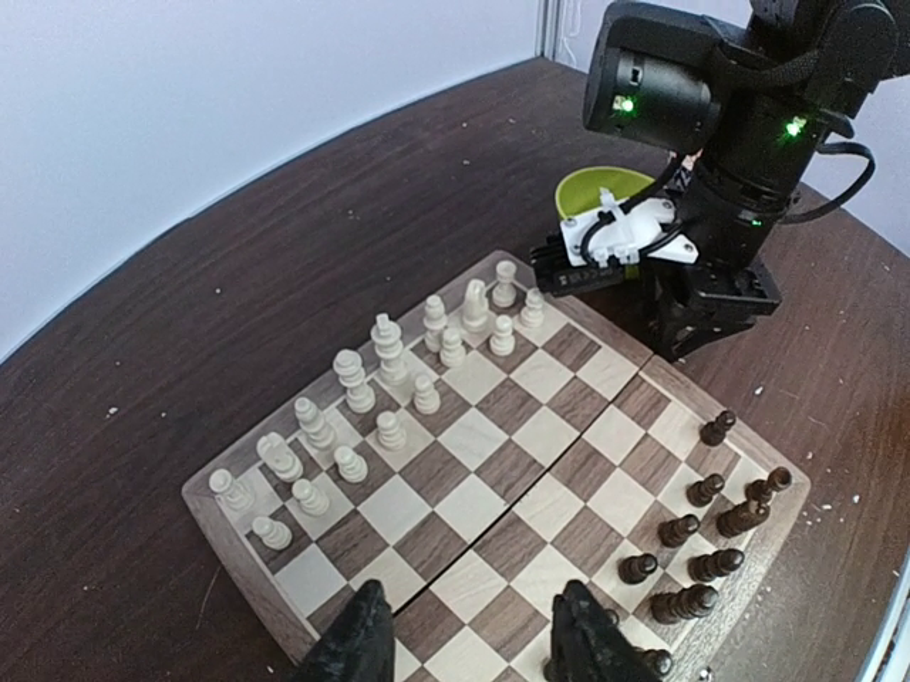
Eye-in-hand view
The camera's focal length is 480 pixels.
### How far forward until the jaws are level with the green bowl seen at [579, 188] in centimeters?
37.3

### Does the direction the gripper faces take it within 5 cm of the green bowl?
No

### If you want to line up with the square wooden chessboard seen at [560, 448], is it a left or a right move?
right

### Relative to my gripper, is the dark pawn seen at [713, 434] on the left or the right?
right

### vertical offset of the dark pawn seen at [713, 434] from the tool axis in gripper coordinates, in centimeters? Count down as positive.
6.5

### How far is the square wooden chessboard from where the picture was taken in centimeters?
27.0

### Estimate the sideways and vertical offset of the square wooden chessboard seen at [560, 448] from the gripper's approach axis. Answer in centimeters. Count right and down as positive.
5.0, 7.4

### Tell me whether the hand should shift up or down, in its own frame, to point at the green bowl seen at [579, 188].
up

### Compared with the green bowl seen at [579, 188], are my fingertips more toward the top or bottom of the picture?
Bottom

